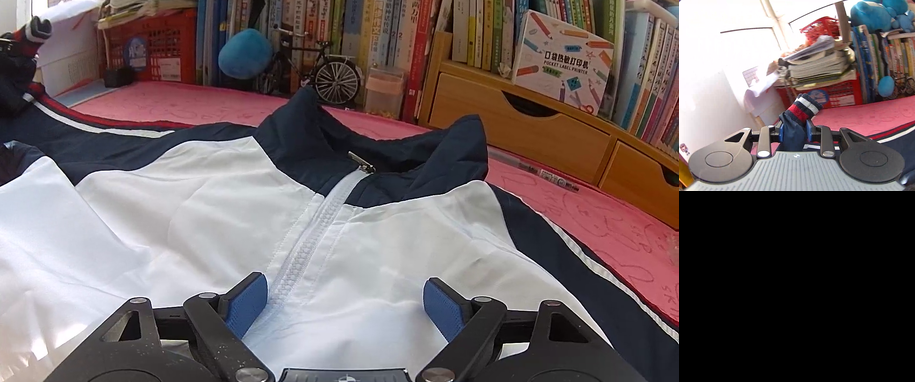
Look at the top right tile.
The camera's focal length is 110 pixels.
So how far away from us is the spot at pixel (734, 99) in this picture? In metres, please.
about 0.355 m

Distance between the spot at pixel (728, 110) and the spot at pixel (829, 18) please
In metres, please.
about 0.493 m

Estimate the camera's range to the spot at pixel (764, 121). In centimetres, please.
about 45.4 cm

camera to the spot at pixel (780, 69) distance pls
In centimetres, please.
about 50.6 cm

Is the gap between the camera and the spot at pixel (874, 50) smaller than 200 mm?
no

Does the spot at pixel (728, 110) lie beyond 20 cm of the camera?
yes

